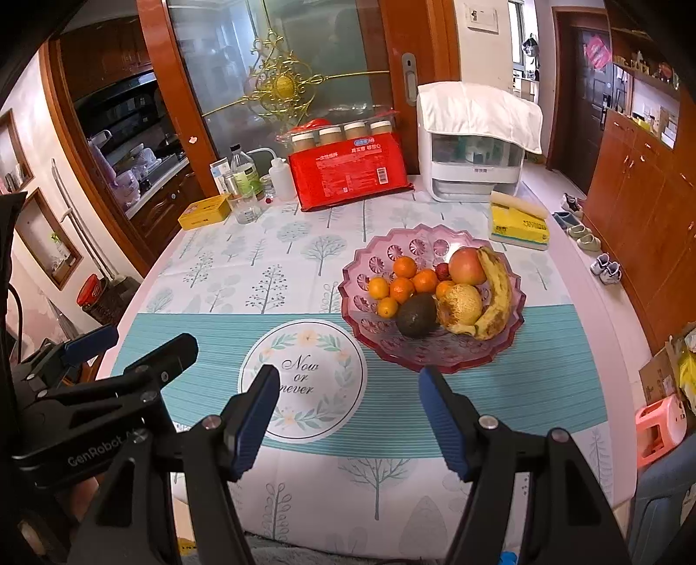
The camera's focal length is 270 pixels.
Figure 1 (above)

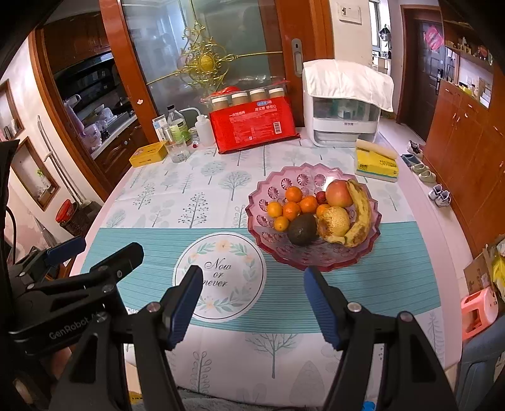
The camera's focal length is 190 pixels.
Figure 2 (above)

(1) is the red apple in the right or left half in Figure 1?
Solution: right
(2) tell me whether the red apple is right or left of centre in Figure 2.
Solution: right
